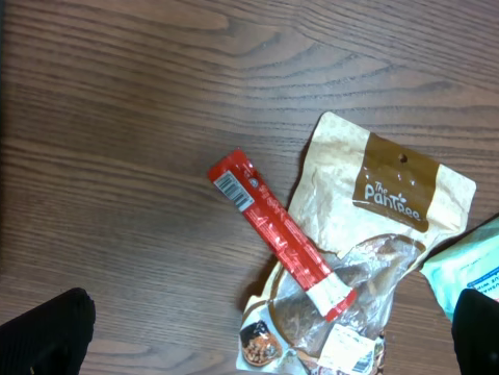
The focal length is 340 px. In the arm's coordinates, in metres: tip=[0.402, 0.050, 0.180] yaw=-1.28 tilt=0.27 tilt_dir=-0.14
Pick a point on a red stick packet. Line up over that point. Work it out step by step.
Red stick packet: pixel (233, 175)
Going straight down, the gripper lands at: (242, 184)
Error right in the image ~ -0.007 m
Error up in the image ~ 0.007 m
Image right, in the arm's axes = (cos(yaw), sin(yaw)) = (cos(-1.28), sin(-1.28)) = (0.287, -0.958)
Image up, in the arm's axes = (-sin(yaw), cos(yaw)) = (0.958, 0.287)
Move = error right * image right + error up * image up = -0.007 * (0.287, -0.958) + 0.007 * (0.958, 0.287) = (0.005, 0.009) m
New position = tip + move = (0.402, 0.050) + (0.005, 0.009) = (0.407, 0.059) m
Distance to move = sqrt(0.005**2 + 0.009**2) = 0.010 m
Lined up before moving (within 0.02 m)? 0.010 < 0.02, so yes
